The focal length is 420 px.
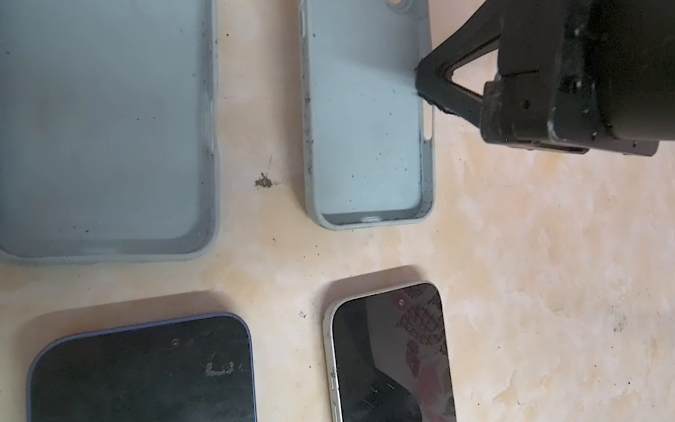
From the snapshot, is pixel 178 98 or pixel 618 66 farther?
pixel 178 98

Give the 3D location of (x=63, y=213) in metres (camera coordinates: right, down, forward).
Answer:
(-0.096, 0.001, 0.153)

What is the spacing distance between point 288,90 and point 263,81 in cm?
1.3

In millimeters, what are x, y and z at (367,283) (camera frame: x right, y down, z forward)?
(17, 35, 218)

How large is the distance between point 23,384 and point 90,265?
0.129 ft

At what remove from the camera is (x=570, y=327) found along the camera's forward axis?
0.306 m

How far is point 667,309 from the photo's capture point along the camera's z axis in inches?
15.62

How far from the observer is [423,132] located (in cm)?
23.0

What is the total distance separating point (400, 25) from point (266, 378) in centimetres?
17.7

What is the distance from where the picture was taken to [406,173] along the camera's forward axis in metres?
0.227

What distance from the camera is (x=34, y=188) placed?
0.149 m

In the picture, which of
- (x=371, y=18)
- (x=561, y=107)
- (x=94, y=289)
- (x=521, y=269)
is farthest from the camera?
(x=521, y=269)

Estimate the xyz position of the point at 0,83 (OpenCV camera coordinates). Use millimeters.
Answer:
(-114, -40, 149)

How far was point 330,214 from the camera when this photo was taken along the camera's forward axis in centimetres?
20.4

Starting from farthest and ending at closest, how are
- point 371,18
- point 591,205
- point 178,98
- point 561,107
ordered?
point 591,205 → point 371,18 → point 178,98 → point 561,107

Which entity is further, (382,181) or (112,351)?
(382,181)

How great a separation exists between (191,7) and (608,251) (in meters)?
0.359

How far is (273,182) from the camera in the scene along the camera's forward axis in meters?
0.197

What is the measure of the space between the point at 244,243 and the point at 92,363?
68 mm

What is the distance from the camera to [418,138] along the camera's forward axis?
0.752 ft

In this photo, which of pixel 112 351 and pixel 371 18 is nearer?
pixel 112 351

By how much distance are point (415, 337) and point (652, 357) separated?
0.970ft

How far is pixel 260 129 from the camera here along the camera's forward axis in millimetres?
198
